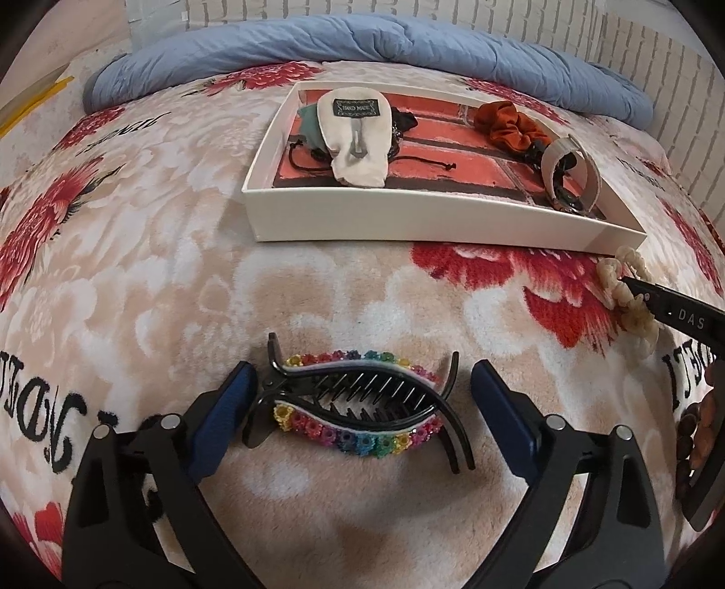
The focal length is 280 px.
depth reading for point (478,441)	10 cm
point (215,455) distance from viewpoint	7 cm
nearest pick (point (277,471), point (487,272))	point (277,471)
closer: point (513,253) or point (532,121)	point (513,253)
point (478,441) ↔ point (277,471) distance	8 cm
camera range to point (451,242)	16 cm
